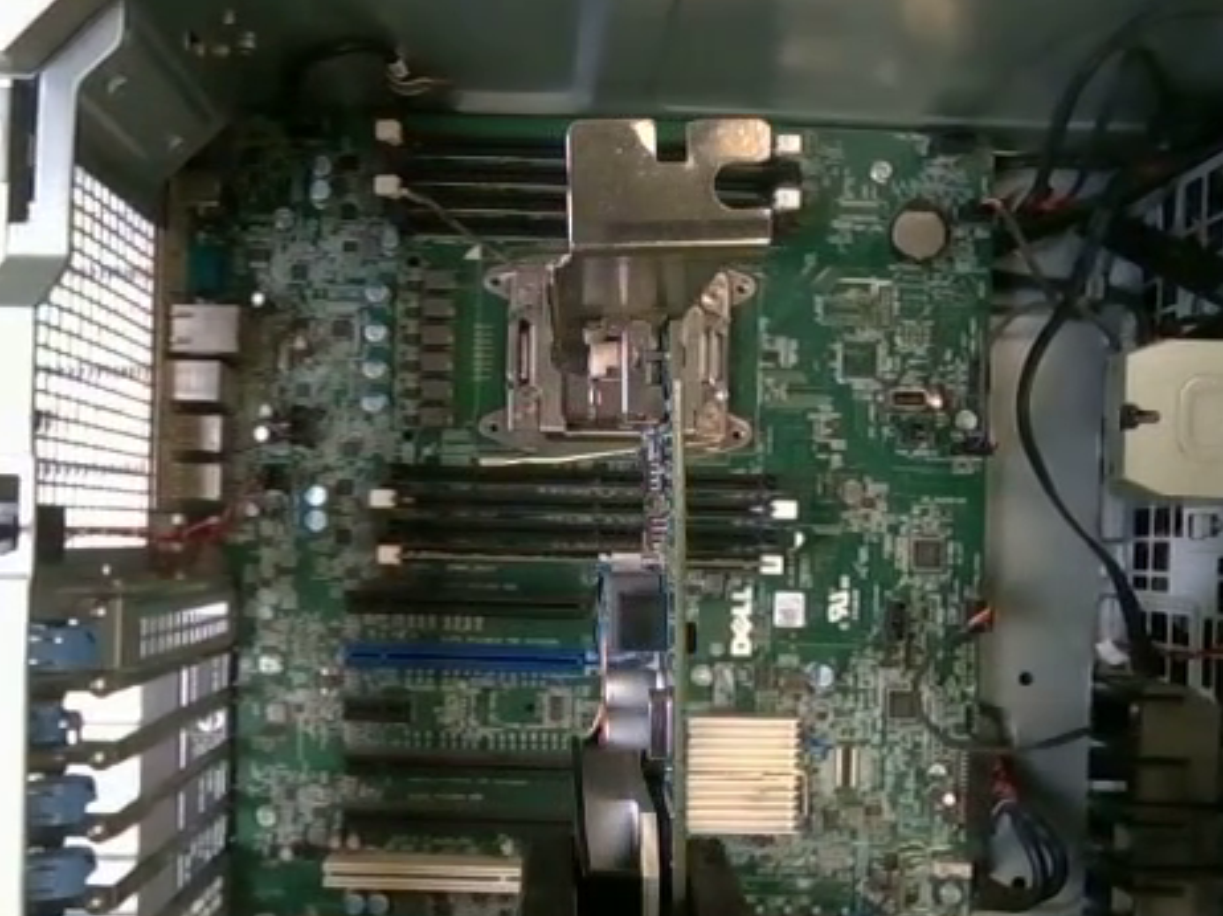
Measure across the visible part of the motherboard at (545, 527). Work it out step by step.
Actual size ≈ 28.8 cm
Endpoints: (228, 541), (982, 509)
Size in pixels = √((982 - 228)² + (541 - 509)²) = 755 px
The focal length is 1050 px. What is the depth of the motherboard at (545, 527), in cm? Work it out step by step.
Depth = focal length × actual size / size in pixels = 1050 × 28.8 / 755 = 40.1 cm
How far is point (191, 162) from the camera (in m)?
0.385
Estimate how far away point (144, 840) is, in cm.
31.4
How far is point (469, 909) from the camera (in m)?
0.396
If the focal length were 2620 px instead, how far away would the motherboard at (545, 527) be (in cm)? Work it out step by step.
Depth = focal length × actual size / size in pixels = 2620 × 28.8 / 755 = 99.9 cm
